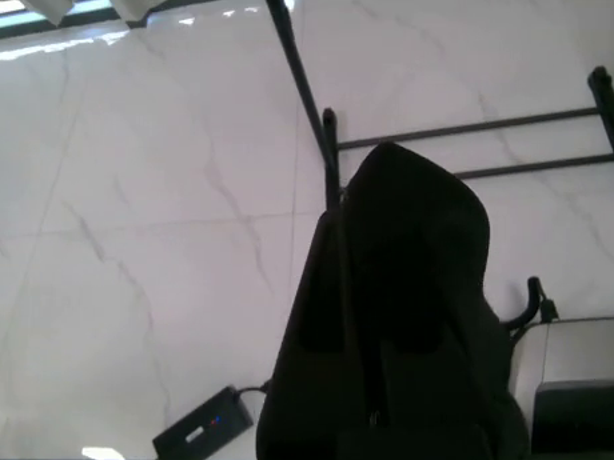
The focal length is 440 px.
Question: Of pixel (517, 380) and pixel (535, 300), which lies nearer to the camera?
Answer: pixel (517, 380)

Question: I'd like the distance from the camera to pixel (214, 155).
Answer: 1.29 metres

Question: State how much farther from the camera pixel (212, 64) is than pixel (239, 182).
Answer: 0.23 metres

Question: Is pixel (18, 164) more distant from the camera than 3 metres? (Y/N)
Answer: N

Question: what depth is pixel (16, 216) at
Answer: 1.35 metres

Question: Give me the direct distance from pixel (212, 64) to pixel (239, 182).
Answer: 0.50 metres

